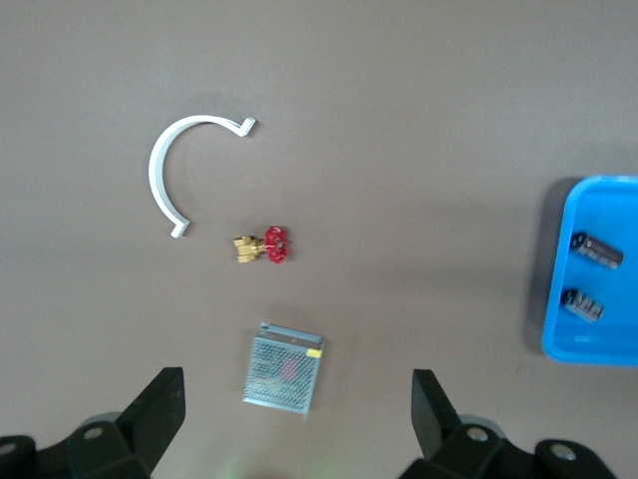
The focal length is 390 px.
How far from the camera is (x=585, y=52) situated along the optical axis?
1.603 ft

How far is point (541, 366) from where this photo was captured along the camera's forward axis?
1.924ft

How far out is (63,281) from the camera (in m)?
0.599

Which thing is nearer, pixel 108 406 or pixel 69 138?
pixel 69 138

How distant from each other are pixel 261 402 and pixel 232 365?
0.076m

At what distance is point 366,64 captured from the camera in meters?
0.506

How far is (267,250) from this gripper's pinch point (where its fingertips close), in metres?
0.364

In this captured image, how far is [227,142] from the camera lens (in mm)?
538

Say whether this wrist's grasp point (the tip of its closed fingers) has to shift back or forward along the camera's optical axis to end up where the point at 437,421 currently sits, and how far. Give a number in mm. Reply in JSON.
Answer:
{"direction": "back", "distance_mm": 48}

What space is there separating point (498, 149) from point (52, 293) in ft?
2.302

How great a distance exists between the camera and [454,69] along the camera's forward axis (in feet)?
1.646

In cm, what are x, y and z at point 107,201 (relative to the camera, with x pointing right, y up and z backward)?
(-31.7, 6.3, -56.7)

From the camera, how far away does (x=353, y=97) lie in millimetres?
516

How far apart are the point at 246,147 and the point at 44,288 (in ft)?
1.300

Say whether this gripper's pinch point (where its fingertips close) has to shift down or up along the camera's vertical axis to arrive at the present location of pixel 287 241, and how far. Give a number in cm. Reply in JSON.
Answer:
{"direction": "up", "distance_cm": 6.5}

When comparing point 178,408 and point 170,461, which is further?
point 170,461

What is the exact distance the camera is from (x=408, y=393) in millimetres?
608

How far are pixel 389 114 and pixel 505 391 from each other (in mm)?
457

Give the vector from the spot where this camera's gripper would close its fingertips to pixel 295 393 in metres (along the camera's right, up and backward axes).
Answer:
(-0.030, -0.162, -0.413)

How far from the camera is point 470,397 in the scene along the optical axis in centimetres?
60.4

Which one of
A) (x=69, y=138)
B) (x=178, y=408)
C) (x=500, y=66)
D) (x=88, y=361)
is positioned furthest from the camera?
(x=88, y=361)

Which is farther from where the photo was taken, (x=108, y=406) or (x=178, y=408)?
(x=108, y=406)

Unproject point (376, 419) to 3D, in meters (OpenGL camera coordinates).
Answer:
(0.087, -0.284, -0.621)

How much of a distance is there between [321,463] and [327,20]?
2.213ft

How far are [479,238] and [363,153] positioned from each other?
205mm

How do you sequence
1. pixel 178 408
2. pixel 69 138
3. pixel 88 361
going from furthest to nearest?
pixel 88 361
pixel 69 138
pixel 178 408

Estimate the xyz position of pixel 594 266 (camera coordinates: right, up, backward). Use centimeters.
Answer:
(38.9, -3.3, -54.7)
